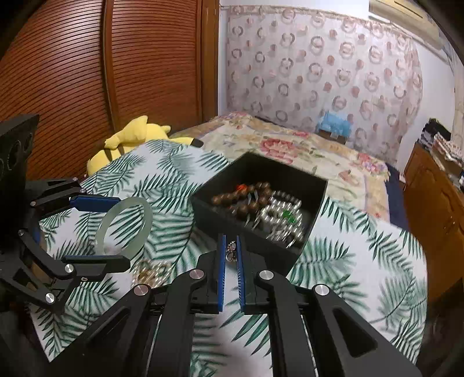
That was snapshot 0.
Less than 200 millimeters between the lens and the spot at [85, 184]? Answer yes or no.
No.
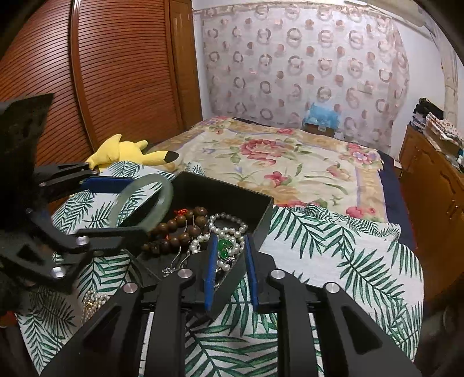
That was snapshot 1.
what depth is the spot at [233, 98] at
Around 1905 millimeters.
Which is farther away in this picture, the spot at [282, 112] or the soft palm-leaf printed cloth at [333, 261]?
The spot at [282, 112].
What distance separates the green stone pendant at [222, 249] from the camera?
Around 175 millimeters.
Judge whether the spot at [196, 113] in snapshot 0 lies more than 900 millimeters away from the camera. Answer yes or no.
Yes.
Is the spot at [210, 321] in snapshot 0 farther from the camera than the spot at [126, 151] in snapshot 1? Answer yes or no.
No.
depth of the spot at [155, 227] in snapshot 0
Around 228 millimeters.
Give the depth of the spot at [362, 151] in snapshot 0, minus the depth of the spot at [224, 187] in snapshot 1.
1298 millimeters.
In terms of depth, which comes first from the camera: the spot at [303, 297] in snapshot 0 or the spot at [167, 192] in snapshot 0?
The spot at [303, 297] in snapshot 0.
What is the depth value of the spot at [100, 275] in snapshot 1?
Around 173 millimeters.
